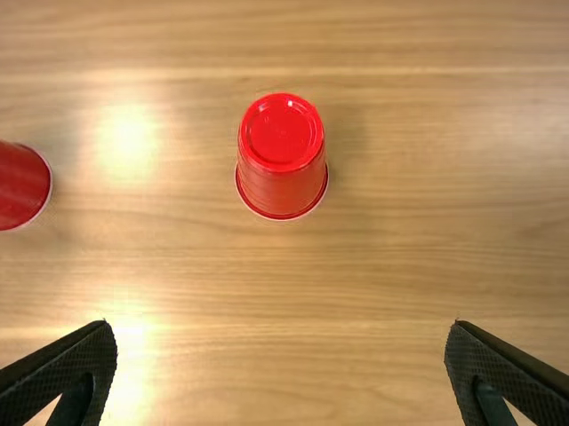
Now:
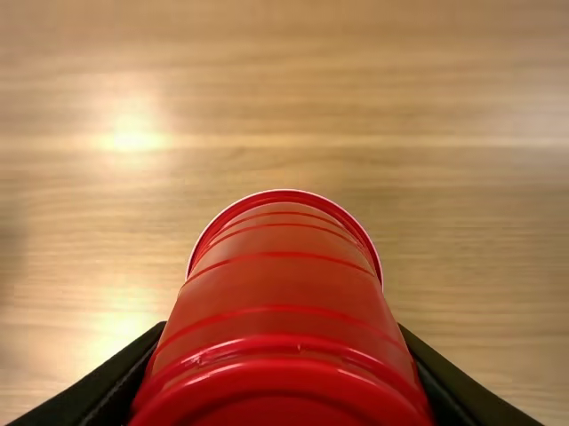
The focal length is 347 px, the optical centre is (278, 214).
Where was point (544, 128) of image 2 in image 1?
[468, 60]
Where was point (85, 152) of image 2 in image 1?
[126, 81]
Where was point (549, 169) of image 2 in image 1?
[472, 89]
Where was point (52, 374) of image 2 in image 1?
[102, 243]
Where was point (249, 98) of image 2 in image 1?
[250, 41]
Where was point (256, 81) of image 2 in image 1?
[255, 29]
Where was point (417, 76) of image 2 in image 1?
[374, 25]
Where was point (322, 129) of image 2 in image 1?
[304, 62]
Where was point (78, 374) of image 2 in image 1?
[122, 243]
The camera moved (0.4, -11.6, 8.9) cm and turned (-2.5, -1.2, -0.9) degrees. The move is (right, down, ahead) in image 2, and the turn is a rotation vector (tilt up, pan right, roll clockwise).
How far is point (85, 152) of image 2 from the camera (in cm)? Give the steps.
Match in image 1: (126, 81)
Lens distortion: small
Corrected for the turn = (126, 81) rotated by (2.5, 1.2, 0.9) degrees = (134, 62)
Shift in y = 62 − 152 = -90 px
Pixels from centre = 62 − 214 = -152 px
Depth = (focal length × move down − pixels from centre × move ahead) / shift = (347 × (-11.6) − (-152) × 8.9) / (-90) = (-4025.2 − (-1352.8)) / (-90) = -2672.4 / (-90) = 29.7 cm
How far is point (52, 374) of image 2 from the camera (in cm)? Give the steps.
Match in image 1: (102, 243)
Lens distortion: small
Corrected for the turn = (102, 243) rotated by (2.5, 1.2, 0.9) degrees = (111, 225)
Shift in y = 225 − 374 = -149 px
Pixels from centre = 225 − 214 = 11 px
Depth = (focal length × move down − pixels from centre × move ahead) / shift = (347 × (-11.6) − 11 × 8.9) / (-149) = (-4025.2 − 97.9) / (-149) = -4123.1 / (-149) = 27.7 cm
